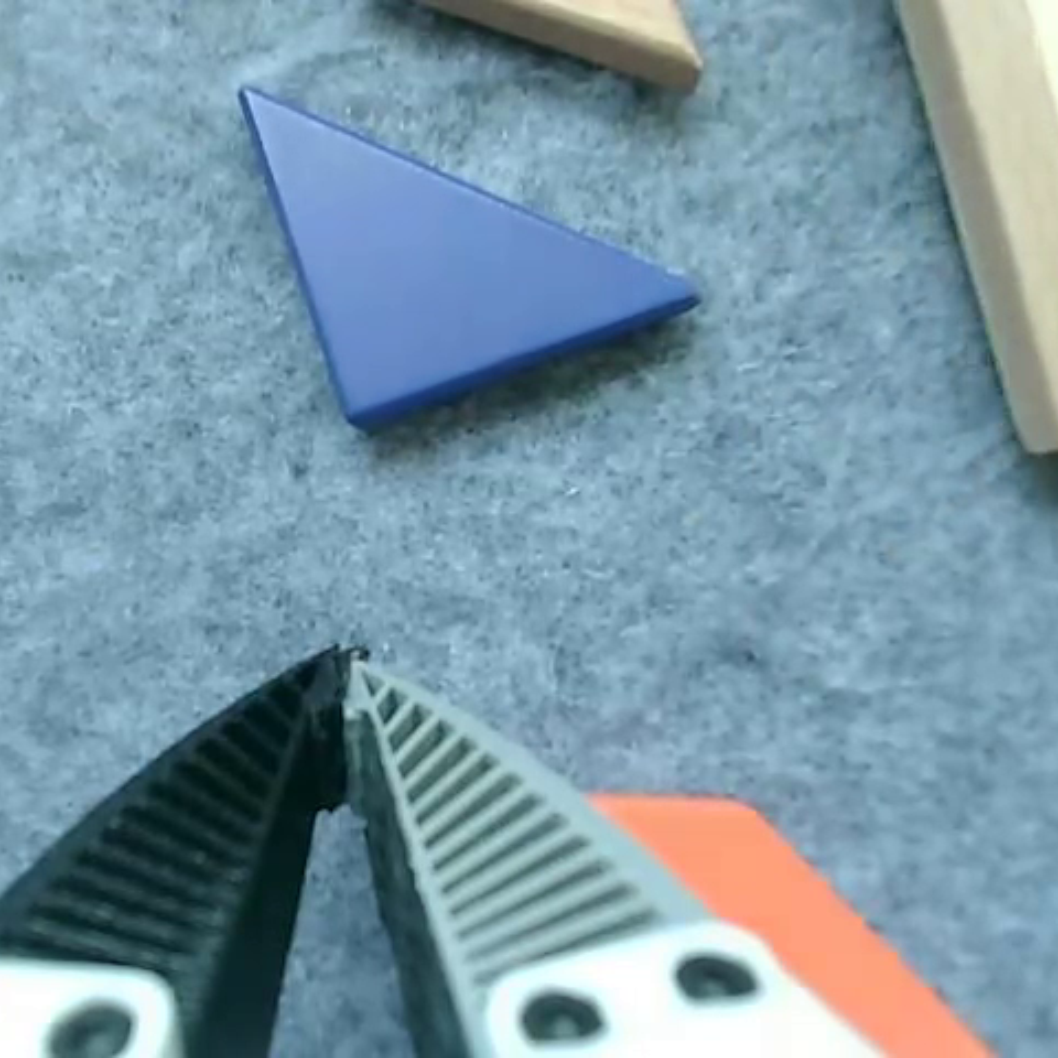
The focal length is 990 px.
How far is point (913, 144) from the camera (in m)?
0.127
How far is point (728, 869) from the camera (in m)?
0.116
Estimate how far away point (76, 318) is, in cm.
14.0
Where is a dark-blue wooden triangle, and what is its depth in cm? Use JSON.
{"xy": [437, 298], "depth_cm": 12.4}
